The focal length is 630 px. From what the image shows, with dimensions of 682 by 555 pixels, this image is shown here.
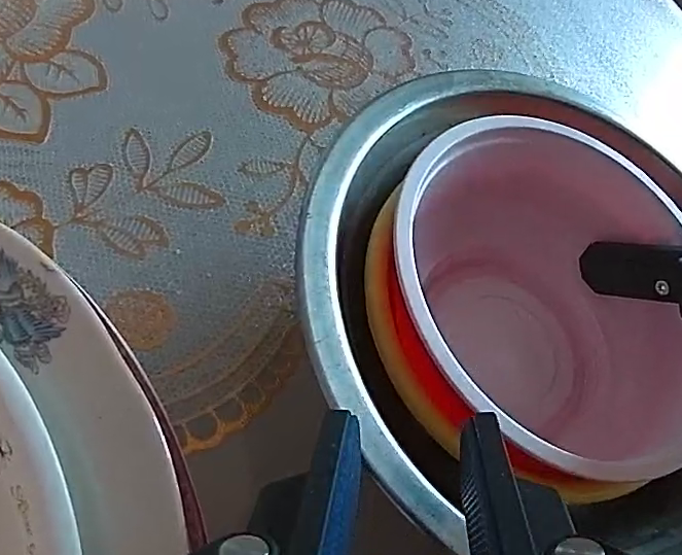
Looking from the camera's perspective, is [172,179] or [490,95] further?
[172,179]

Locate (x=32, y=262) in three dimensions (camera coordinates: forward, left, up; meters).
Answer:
(0.143, 0.076, 0.003)

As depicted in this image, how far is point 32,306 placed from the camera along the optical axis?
14.1cm

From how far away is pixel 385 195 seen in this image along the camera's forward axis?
163 millimetres

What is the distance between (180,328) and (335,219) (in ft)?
0.234

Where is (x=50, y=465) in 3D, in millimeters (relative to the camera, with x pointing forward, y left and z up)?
(123, 64, -41)

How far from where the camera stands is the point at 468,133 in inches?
6.68

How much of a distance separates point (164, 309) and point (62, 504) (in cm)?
8.1

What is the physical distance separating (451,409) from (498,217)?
0.077 meters

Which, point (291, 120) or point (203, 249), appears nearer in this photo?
point (203, 249)

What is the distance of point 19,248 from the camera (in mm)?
144

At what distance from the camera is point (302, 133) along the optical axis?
242mm

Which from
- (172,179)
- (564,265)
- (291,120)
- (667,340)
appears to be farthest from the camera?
(291,120)

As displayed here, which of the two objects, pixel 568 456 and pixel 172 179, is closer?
pixel 568 456

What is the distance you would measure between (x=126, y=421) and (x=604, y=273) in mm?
142

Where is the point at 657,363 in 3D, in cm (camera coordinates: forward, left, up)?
(17.1, -9.4, -2.6)

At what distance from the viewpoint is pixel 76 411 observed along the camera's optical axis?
13.4 cm

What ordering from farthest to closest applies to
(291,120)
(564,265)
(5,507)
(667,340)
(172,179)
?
(291,120), (172,179), (564,265), (667,340), (5,507)

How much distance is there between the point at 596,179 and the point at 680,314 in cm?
5.2

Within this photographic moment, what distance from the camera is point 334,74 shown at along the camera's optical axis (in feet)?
0.866

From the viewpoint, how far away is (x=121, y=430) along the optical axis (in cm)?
13.2

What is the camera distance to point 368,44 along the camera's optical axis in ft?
0.918

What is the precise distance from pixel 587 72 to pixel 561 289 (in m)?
0.189
